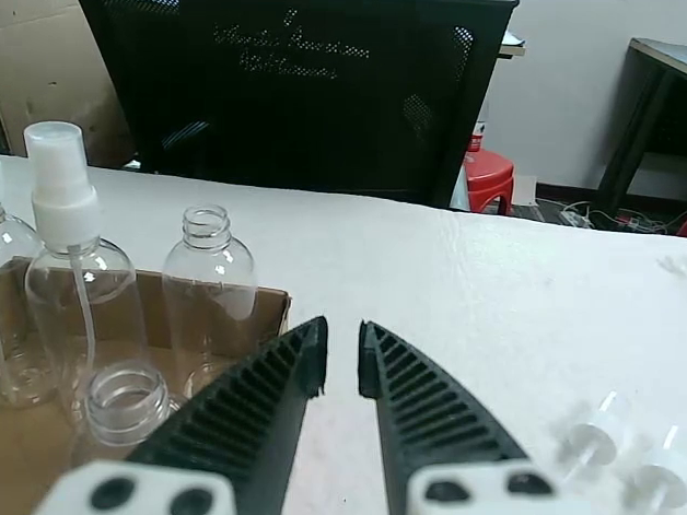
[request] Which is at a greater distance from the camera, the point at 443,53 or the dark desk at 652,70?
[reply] the dark desk at 652,70
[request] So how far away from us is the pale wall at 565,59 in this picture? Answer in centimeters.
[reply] 205.1 cm
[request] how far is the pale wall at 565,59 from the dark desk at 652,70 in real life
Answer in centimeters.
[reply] 36.3 cm
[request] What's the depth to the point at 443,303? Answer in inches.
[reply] 15.1 in
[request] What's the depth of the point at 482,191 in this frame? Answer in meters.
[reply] 1.838 m
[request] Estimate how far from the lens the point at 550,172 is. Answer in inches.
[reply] 93.0 in
